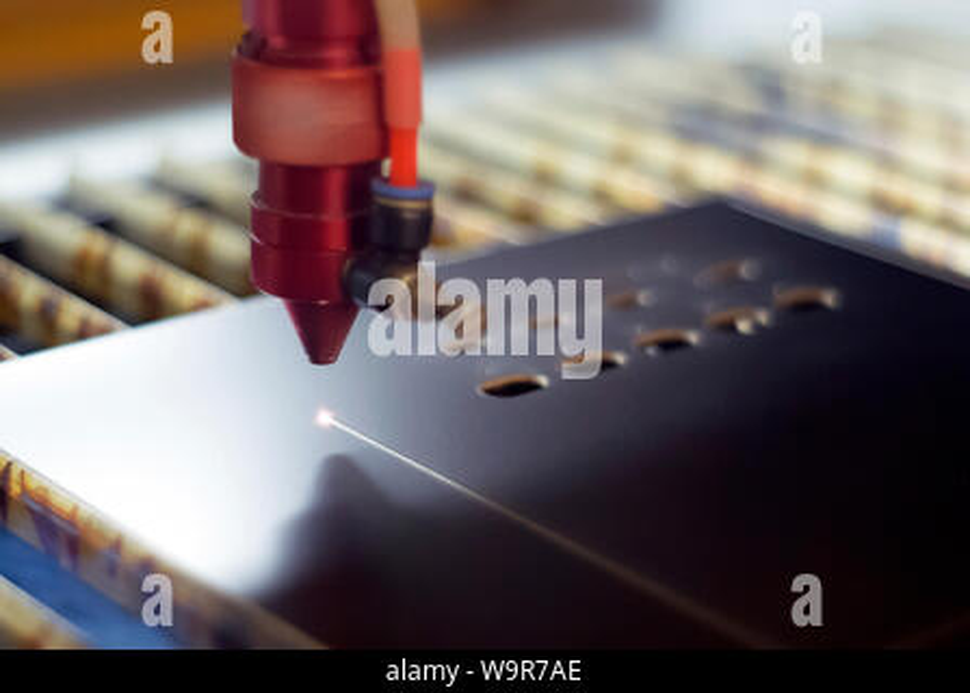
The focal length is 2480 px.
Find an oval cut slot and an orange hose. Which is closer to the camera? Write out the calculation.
Oval cut slot: pixel (514, 386), depth ≈ 70.1 cm
Orange hose: pixel (403, 157), depth ≈ 61.0 cm
Depths: 61.0 < 70.1
Answer: orange hose
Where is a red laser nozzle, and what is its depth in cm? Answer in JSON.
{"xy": [321, 328], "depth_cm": 63.3}
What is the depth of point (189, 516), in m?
0.61
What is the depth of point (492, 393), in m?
0.69
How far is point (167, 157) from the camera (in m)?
0.96
